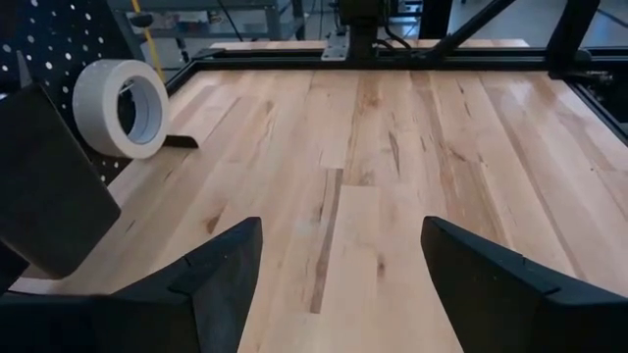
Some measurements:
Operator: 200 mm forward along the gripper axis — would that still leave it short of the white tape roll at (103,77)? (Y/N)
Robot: Y.
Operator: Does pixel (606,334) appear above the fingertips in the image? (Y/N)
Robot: N.
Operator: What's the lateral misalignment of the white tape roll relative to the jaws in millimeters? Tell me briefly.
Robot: I'd say 233 mm to the left.
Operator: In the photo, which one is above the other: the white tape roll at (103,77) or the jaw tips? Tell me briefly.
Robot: The white tape roll at (103,77) appears above the jaw tips in the photo.
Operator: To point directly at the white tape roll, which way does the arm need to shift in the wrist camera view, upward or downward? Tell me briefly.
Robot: Up, as the camera sees it.
